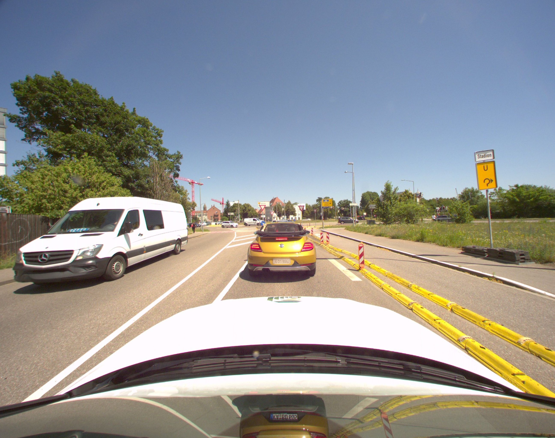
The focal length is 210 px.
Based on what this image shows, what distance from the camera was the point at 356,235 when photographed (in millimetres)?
16699

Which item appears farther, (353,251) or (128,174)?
(128,174)

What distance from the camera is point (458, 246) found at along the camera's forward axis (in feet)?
28.8

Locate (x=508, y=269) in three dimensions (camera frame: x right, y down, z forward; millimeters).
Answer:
(5912, 1329, 5410)

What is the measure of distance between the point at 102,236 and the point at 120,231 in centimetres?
47

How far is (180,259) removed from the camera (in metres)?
8.89

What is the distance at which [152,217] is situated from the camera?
8.08 metres

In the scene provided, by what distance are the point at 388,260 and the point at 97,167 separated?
19.9 m

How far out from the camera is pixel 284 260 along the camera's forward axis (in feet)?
16.0

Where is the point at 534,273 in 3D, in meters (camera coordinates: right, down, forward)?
(6.13, 1.32, 5.04)

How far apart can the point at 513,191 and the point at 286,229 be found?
6823cm

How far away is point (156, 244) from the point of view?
26.7 feet

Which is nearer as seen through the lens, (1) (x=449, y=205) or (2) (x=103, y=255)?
(2) (x=103, y=255)

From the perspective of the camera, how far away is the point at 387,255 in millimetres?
8388

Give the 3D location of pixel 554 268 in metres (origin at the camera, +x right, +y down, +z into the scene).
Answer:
(7.06, 1.29, 5.38)

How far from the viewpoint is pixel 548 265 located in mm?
5587

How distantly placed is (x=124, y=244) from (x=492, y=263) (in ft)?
36.1

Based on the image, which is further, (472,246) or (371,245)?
(371,245)

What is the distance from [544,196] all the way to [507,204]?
804 cm

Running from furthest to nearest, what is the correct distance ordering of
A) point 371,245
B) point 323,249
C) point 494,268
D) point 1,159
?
point 1,159 → point 371,245 → point 323,249 → point 494,268

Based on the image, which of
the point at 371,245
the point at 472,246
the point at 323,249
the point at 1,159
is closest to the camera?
the point at 472,246

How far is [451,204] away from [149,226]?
3430cm

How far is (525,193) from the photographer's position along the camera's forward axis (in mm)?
46276
